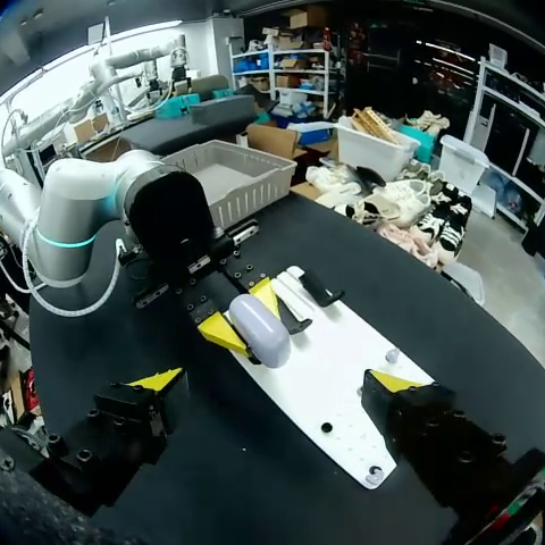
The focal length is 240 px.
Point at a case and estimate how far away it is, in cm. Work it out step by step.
Position in the image: (261, 329)
Edge pixels: (238, 295), (284, 363)
Size in the image = sqrt((284 - 238)**2 + (363 - 295)**2) = 82 px
Physical size ~ 5.3 cm
Distance = focal length * physical size / size in the image = 240 * 5.3 / 82 = 15.5 cm
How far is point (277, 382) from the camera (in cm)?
26.7
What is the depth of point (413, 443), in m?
0.054
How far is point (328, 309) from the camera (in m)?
0.325
